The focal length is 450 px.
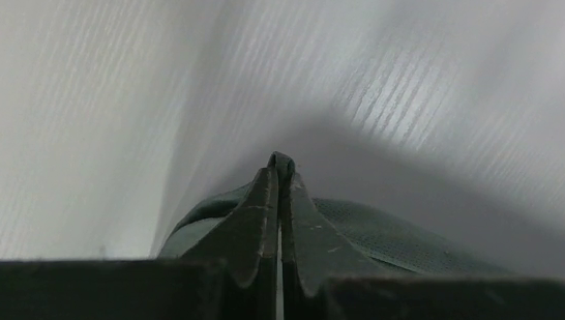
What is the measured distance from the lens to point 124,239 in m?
0.241

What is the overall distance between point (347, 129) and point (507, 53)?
85 mm

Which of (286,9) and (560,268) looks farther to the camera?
(560,268)

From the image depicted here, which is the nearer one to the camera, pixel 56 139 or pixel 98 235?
pixel 56 139

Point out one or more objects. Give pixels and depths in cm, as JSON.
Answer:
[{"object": "cloth", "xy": [391, 235], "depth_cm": 24.0}]

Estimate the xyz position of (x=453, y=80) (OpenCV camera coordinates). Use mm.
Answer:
(84, -39, 216)

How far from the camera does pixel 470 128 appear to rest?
8.97 inches

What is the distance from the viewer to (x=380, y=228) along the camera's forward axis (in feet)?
0.784

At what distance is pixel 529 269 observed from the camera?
0.879 ft

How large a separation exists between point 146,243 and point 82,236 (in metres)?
0.034

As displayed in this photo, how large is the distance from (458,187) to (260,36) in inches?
5.24

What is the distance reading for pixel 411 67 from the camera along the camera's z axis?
212 mm

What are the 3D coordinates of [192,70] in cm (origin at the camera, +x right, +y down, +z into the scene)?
(-4.2, -4.2, 20.5)

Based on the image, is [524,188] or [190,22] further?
[524,188]

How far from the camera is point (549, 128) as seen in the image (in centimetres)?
23.1

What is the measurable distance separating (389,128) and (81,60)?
0.151 m

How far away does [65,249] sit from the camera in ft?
0.792

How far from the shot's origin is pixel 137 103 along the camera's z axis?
0.210 m
